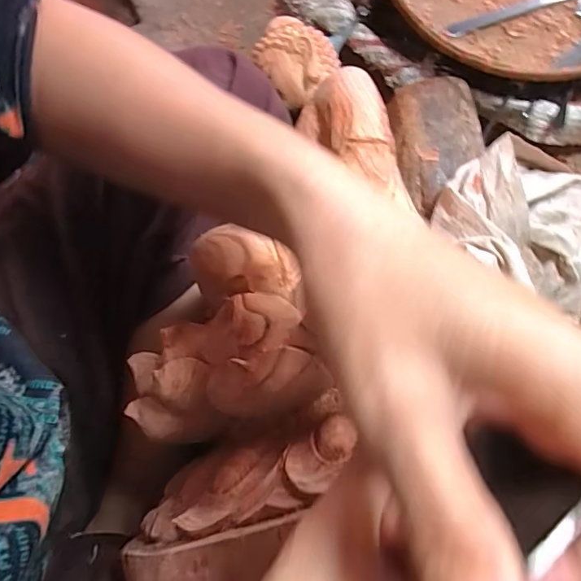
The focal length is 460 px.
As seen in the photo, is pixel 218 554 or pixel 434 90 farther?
pixel 434 90

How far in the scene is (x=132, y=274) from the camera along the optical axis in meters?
0.331

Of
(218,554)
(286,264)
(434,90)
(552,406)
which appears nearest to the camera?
(552,406)

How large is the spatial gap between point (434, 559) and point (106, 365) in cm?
31.9

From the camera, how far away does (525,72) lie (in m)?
0.371

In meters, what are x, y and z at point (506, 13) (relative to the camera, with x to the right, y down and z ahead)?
(0.211, -0.271, 0.394)

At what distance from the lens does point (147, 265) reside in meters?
0.324

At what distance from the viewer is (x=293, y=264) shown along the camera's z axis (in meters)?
0.237

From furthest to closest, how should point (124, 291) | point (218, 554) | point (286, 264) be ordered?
point (124, 291), point (286, 264), point (218, 554)

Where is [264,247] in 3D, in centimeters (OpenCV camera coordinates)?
(-1.1, -2.4, 23.6)

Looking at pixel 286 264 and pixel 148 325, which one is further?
pixel 148 325

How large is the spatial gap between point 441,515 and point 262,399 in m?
0.136

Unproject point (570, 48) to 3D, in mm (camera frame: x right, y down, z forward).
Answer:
(270, -233, 385)

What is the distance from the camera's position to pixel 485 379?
0.099 meters

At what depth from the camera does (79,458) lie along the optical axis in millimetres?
382

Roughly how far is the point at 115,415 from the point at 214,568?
0.209 metres

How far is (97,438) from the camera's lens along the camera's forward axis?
385 millimetres

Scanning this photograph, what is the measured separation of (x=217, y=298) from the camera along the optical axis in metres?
0.240

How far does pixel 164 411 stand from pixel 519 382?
0.198m

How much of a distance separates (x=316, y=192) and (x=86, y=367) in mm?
295

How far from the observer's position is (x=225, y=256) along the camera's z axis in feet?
0.771

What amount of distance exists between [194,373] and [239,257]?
5.8 cm

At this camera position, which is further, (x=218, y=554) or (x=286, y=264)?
(x=286, y=264)
